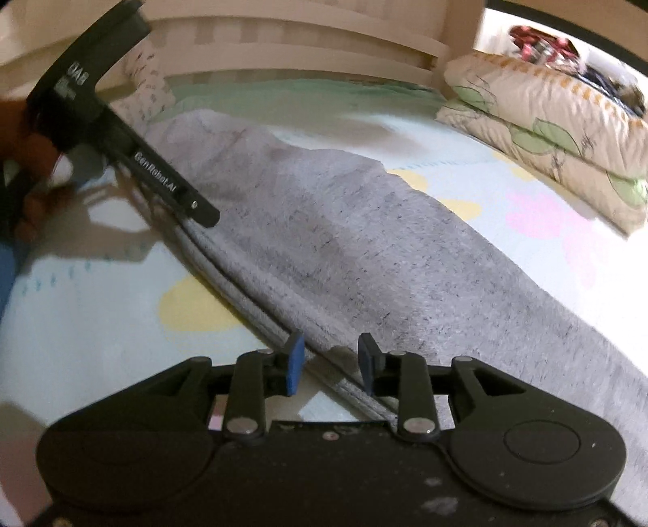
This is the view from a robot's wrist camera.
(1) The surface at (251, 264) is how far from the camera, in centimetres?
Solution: 19.8 cm
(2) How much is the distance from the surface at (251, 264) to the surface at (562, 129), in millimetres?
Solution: 701 mm
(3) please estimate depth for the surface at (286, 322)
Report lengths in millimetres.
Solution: 168 mm
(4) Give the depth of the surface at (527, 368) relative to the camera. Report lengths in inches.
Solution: 6.6 in
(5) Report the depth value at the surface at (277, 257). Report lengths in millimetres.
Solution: 201 mm
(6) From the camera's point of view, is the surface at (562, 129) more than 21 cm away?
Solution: yes
